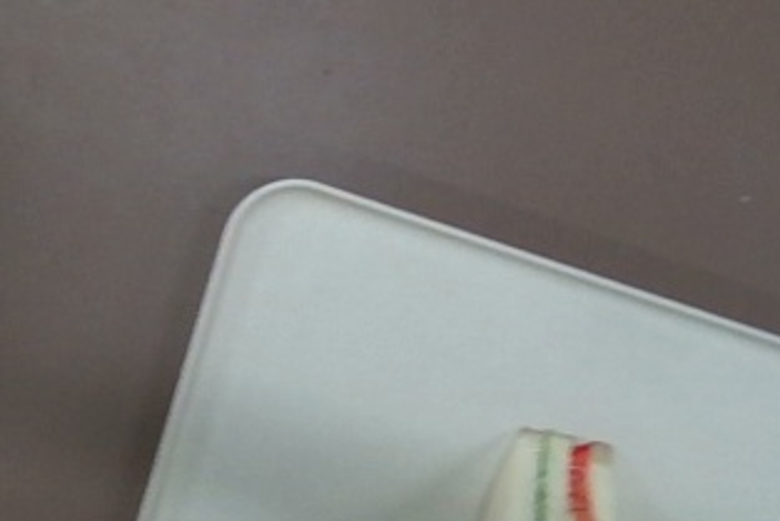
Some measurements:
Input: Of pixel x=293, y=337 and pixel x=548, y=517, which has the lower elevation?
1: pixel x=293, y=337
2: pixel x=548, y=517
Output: 1
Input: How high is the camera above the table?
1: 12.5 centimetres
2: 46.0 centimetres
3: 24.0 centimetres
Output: 2
